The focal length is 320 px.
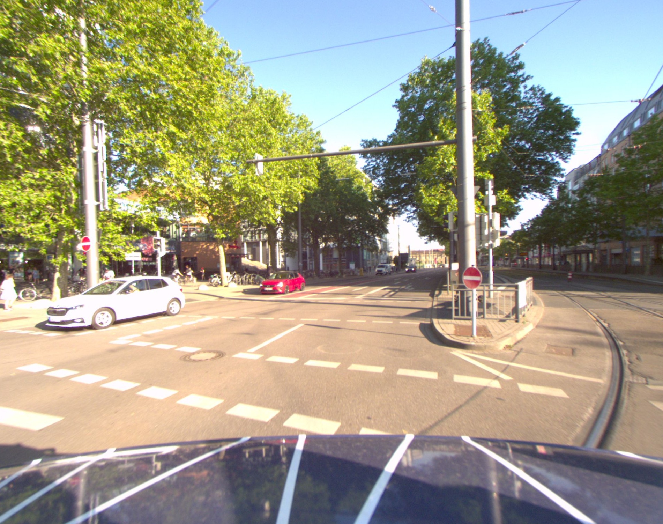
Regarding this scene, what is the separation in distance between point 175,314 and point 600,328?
1286cm

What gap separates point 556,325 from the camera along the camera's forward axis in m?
9.60

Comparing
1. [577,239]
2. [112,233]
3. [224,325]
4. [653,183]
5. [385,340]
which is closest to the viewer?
[385,340]

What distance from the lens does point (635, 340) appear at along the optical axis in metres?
7.77

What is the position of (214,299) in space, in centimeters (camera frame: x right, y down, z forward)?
(-684, 216, 1760)

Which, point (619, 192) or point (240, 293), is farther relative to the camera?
point (619, 192)

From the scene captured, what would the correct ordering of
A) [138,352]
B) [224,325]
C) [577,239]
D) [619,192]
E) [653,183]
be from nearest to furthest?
1. [138,352]
2. [224,325]
3. [653,183]
4. [619,192]
5. [577,239]

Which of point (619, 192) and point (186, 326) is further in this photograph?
point (619, 192)

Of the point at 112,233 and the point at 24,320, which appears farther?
the point at 112,233

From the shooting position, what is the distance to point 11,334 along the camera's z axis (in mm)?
8530

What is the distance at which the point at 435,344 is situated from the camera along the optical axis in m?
7.03

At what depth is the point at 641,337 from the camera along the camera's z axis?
26.7ft

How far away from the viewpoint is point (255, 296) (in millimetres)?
19354

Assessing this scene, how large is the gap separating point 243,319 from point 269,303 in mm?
5225

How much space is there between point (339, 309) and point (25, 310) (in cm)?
1388

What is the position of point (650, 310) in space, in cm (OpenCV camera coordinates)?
(1166, 182, 1288)

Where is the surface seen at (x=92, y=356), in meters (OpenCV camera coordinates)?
(-4.93, 1.92, 5.97)

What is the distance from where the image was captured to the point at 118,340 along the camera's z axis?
290 inches

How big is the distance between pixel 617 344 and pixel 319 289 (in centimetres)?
1976

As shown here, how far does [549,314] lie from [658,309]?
4891 millimetres

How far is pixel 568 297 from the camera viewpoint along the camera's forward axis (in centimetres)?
1760

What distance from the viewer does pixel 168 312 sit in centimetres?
1048

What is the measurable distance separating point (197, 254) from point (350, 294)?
43068mm
